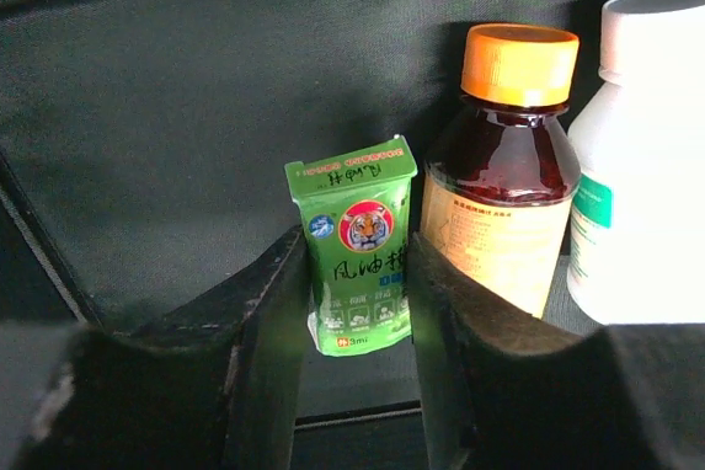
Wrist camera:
[request] Hey, is the orange cap near (516, 64) within 0.04m of your fingertips right now?
[A] Yes
[B] No
[reply] B
